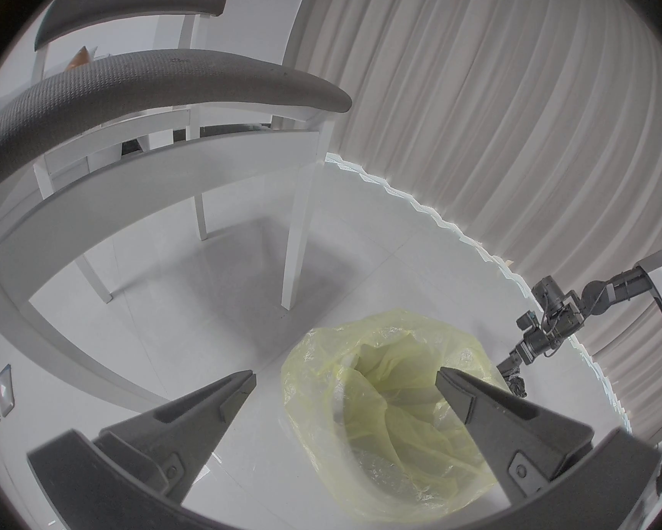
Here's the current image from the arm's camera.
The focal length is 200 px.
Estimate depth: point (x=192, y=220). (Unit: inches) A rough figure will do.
25
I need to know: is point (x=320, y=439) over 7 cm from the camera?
yes
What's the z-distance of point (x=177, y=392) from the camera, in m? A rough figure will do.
0.28
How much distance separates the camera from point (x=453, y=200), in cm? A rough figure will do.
109
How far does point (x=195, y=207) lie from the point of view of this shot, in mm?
486
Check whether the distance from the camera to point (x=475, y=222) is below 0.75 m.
no
